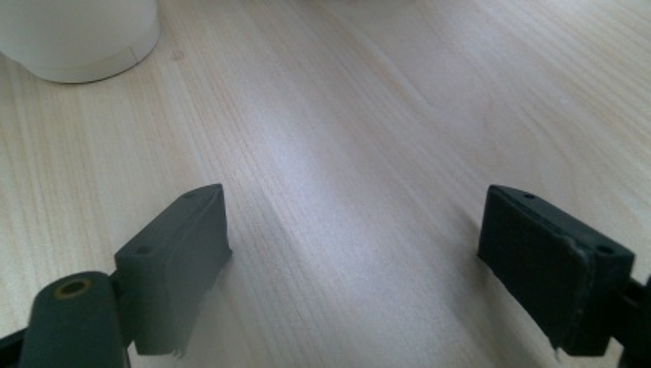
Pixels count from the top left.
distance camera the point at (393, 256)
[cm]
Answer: 10.4
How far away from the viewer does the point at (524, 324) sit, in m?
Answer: 0.095
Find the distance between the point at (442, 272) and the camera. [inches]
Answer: 4.0
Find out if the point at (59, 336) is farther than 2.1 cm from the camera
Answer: Yes
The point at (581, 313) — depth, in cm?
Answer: 6.3
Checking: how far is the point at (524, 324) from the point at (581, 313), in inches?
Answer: 1.4
